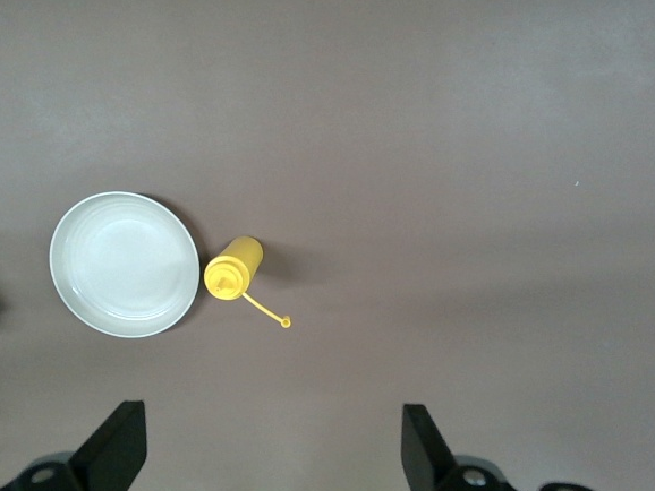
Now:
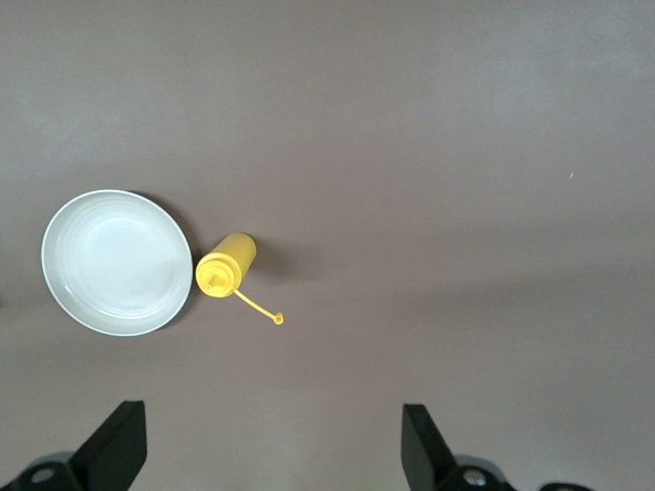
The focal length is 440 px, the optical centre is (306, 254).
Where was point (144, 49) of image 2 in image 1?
[155, 53]
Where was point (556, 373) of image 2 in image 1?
[560, 380]
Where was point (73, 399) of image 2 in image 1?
[77, 400]
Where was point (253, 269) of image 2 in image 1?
[260, 273]
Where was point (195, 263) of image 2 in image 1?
[203, 265]
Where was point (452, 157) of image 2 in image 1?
[459, 164]
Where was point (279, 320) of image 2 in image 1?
[286, 323]
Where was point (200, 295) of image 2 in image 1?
[206, 298]
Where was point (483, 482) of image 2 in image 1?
on the gripper
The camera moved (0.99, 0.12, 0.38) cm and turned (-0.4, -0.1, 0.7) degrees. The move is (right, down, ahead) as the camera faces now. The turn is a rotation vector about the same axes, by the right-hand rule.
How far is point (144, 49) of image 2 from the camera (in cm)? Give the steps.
In image 1: (155, 53)
Lens distortion: small
With the camera's turn undone = (155, 53) rotated by (0.4, 0.1, -0.7) degrees = (153, 51)
Disparity in x = 153 − 144 = 9 px, too small to triangulate
Estimated depth ≈ 53.4 cm
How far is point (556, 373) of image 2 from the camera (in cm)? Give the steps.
In image 1: (560, 380)
Lens distortion: small
With the camera's turn undone = (560, 380) rotated by (0.4, 0.1, -0.7) degrees = (562, 374)
Disparity in x = 562 − 556 = 6 px, too small to triangulate
Estimated depth ≈ 62.3 cm
